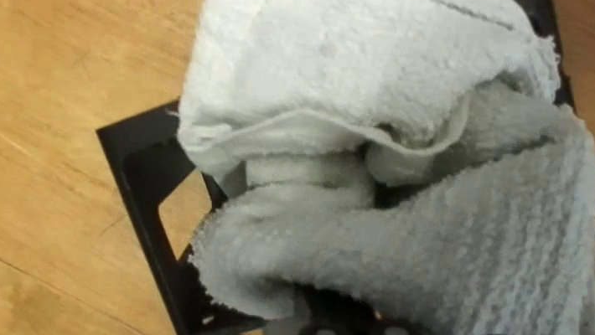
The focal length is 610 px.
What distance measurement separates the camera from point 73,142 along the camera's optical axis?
324mm

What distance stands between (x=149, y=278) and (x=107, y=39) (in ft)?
0.43

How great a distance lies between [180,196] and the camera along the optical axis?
32.8 centimetres

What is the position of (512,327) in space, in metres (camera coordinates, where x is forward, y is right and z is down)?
(0.140, 0.047, 0.036)

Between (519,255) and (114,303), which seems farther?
(114,303)

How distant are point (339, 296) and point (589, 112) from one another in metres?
0.21

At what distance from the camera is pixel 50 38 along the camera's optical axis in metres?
0.31

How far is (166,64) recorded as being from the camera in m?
0.32

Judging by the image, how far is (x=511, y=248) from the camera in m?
0.14

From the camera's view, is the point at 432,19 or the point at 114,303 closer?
the point at 432,19

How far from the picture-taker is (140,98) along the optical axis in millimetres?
318

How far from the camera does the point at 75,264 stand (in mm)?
338

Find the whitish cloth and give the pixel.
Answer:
(362, 45)

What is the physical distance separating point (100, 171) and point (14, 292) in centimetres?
9.6

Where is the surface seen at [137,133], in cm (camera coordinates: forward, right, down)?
(19.6, -5.2, -1.1)

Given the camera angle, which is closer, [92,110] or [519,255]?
[519,255]

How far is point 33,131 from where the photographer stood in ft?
1.06

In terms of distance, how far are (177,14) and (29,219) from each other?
0.14m
